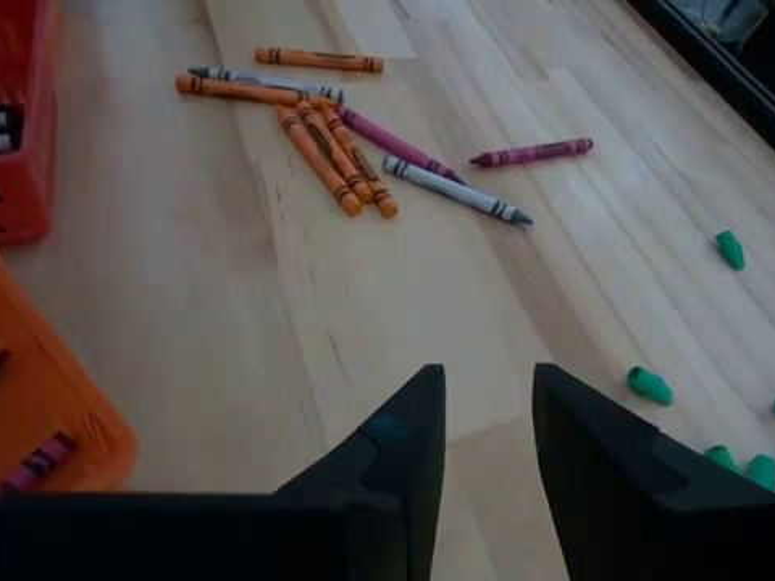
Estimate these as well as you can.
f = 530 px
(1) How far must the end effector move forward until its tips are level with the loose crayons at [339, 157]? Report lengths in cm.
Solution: 20.4
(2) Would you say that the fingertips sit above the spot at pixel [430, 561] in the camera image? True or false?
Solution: True.
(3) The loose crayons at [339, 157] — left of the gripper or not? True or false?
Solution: True.
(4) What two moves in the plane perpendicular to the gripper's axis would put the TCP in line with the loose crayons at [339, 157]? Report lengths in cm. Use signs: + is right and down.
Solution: -6.5, -2.3
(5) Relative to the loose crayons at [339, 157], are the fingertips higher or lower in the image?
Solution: Lower.
